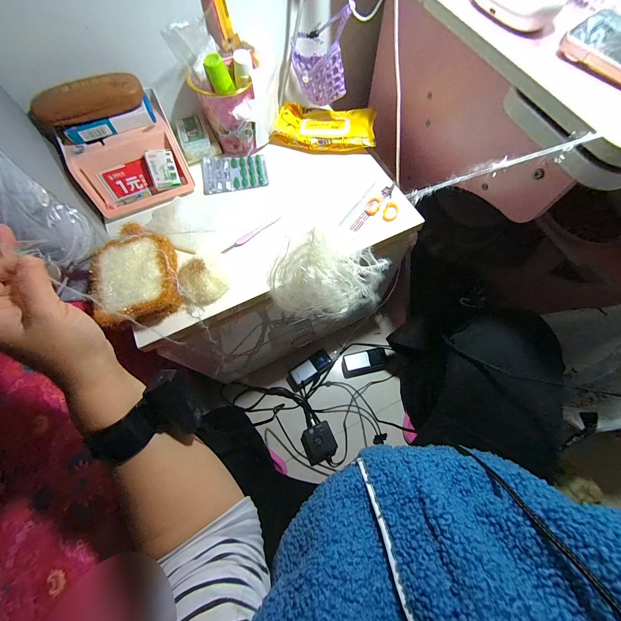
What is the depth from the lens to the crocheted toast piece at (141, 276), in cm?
41.3
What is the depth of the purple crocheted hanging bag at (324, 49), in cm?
46.5
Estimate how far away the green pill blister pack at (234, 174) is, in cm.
52.1
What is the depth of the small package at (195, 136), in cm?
51.4
